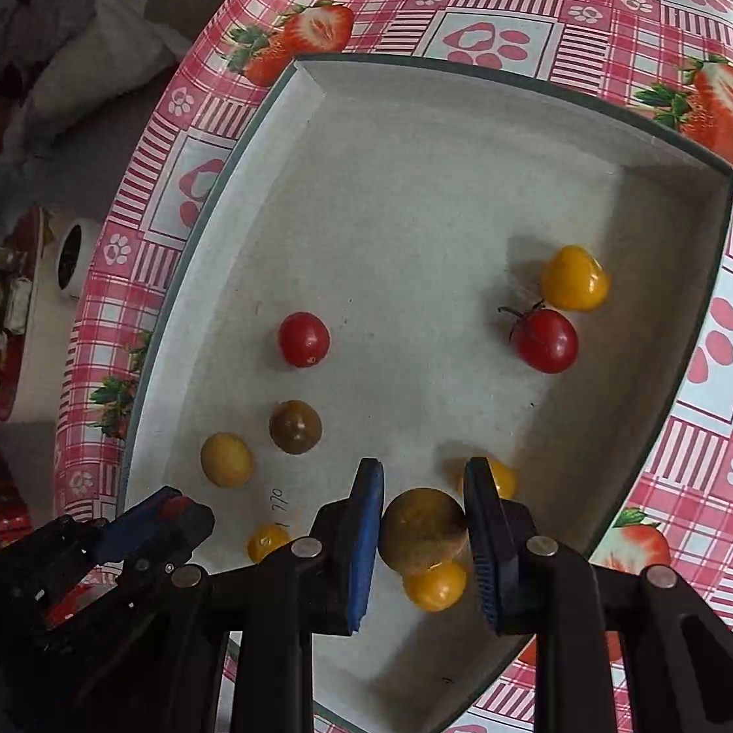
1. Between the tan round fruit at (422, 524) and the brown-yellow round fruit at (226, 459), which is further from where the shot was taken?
the brown-yellow round fruit
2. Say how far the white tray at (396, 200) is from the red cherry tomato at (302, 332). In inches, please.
2.9 in
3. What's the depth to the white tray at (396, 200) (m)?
0.169 m
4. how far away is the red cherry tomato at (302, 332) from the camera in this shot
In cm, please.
15.8 cm
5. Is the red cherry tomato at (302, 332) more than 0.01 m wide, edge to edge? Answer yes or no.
yes
